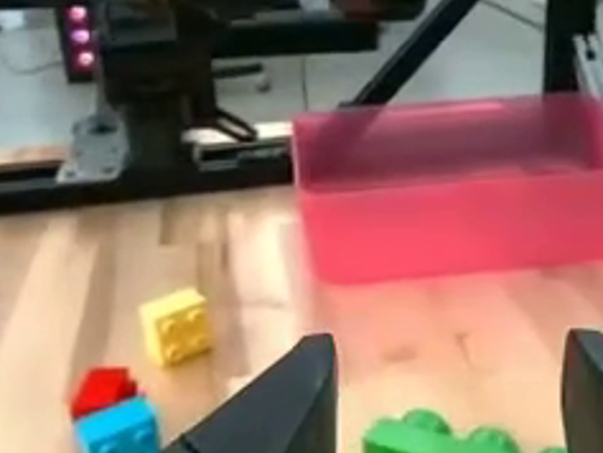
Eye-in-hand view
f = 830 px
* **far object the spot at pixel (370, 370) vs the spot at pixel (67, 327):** The spot at pixel (67, 327).
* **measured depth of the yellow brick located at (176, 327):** 463 mm.
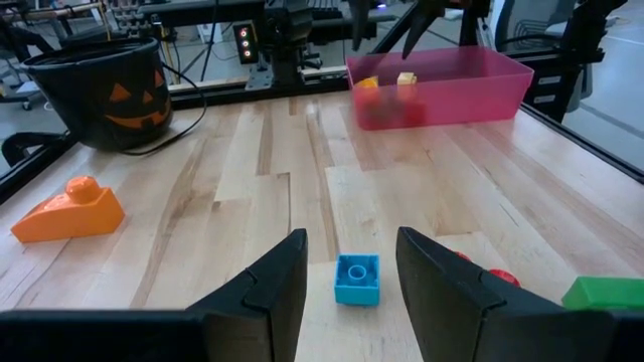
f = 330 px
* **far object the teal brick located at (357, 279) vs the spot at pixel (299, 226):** The spot at pixel (299, 226).
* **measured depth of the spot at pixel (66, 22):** 3982 mm.
